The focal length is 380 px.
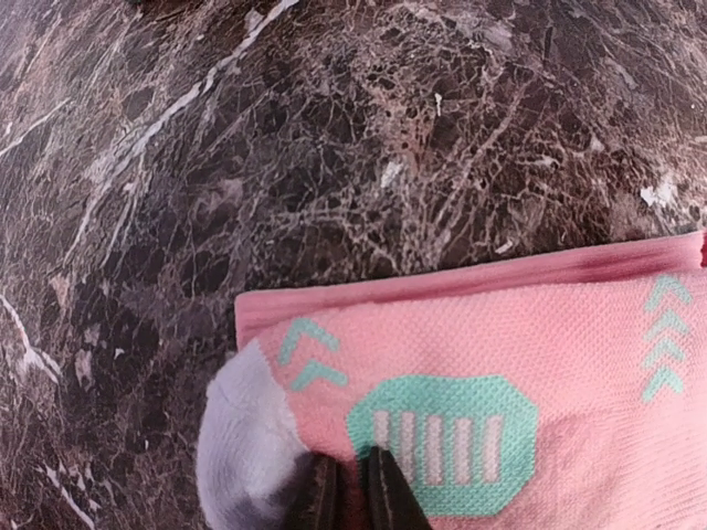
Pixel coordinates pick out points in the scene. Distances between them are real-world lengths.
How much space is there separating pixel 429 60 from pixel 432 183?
0.152 ft

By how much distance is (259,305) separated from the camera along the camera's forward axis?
0.366 feet

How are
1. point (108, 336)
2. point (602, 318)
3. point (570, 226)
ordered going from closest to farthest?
point (602, 318)
point (570, 226)
point (108, 336)

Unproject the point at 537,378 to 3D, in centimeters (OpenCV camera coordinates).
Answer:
(4.6, 2.7, 8.1)

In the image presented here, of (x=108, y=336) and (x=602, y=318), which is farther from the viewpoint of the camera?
(x=108, y=336)

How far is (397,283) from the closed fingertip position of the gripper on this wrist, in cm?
5.1

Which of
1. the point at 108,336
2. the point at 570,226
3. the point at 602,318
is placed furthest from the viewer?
the point at 108,336

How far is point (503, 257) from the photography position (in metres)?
0.103

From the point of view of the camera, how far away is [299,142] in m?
0.118

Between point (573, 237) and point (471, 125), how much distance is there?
47 mm

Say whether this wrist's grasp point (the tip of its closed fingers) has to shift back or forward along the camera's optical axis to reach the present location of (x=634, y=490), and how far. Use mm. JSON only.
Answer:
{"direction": "back", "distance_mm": 21}

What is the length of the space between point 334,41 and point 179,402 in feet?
0.454

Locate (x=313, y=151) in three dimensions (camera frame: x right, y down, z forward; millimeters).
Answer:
(-10, -36, 117)

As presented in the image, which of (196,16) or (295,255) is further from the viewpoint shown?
(196,16)

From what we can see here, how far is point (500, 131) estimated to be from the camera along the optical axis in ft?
0.353

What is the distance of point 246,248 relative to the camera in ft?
0.383

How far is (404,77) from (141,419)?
0.495 feet

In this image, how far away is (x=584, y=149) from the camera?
4.02 inches

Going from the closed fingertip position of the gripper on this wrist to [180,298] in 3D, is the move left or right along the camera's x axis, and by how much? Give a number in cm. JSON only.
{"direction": "left", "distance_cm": 5.7}

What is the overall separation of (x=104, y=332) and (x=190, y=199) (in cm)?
6.2

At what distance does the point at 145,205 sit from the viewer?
0.415 ft

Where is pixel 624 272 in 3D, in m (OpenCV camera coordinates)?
(0.083, 0.002, 0.092)

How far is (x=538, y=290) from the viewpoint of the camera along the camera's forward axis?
3.27 inches

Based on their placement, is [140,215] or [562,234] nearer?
[562,234]

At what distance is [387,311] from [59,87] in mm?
206

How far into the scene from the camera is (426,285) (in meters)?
0.104

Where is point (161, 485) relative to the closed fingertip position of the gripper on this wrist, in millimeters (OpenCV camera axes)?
(-69, 29, 22)
